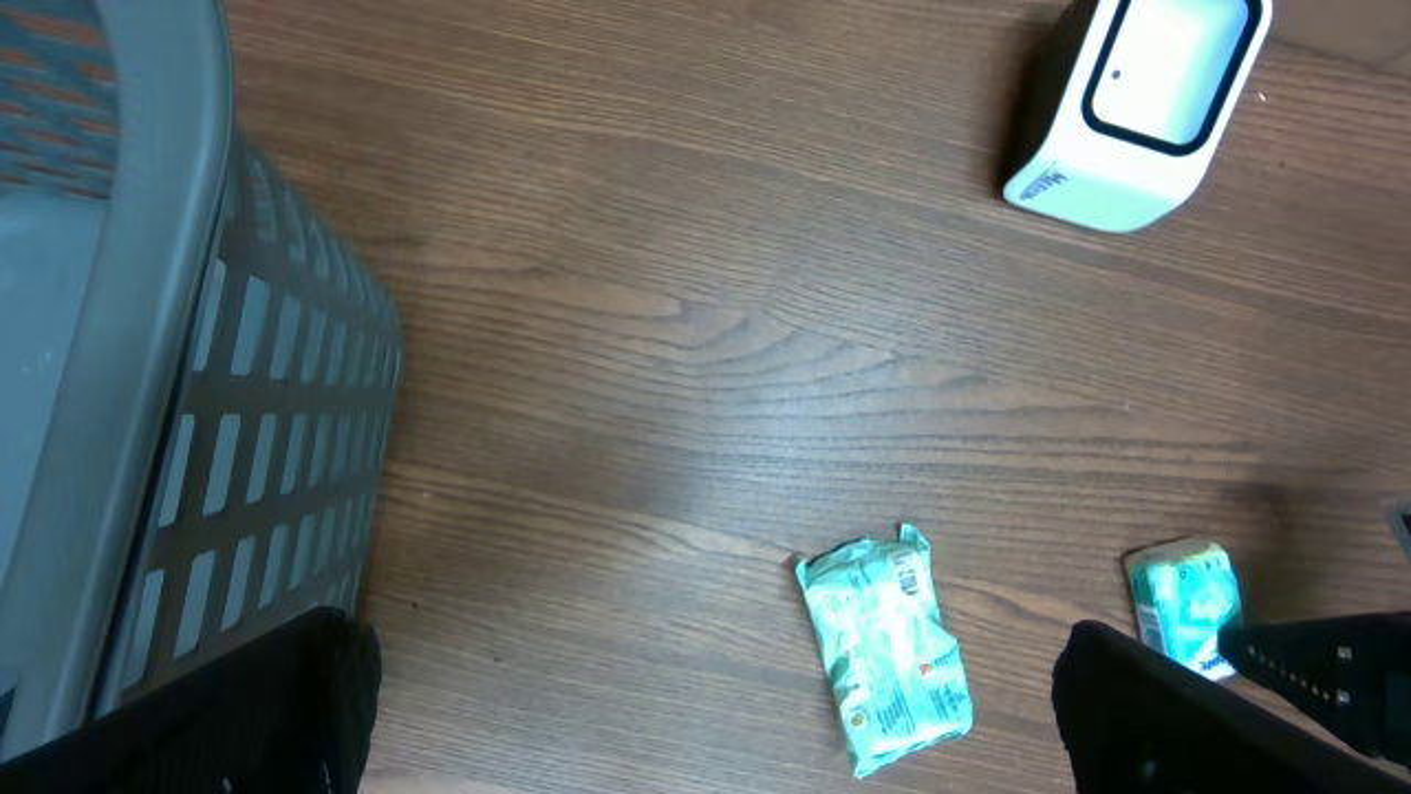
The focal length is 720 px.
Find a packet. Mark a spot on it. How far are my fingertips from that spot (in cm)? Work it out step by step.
Where the fingertips would meet: pixel (702, 652), depth ≈ 9.5 cm
Packet: pixel (889, 649), depth ≈ 38.5 cm
Forward = object depth - fingertip depth = 38.5 - 9.5 = 29.0 cm
Right of the fingertips ≈ 9.8 cm
Down from the fingertips ≈ 10.1 cm
Distance = √(forward² + right² + down²) = √(29.0² + 9.8² + 10.1²) = 32.2 cm
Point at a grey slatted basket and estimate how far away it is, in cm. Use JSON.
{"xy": [135, 548], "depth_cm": 14.0}
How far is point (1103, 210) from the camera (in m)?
0.41
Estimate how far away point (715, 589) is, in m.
0.41
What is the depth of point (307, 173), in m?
0.39
